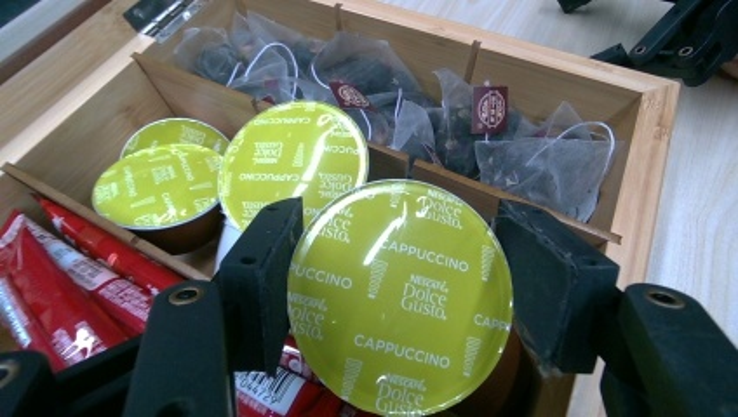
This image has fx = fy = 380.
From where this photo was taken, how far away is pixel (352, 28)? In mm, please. 186 millimeters.
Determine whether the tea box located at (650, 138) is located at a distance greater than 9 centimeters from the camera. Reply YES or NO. YES.
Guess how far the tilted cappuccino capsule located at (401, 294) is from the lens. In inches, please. 2.9 inches.
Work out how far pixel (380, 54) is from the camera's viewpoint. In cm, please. 17.8 centimeters.
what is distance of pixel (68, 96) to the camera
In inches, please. 6.4 inches.
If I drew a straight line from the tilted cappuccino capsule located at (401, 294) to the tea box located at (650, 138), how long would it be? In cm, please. 12.0 centimeters.
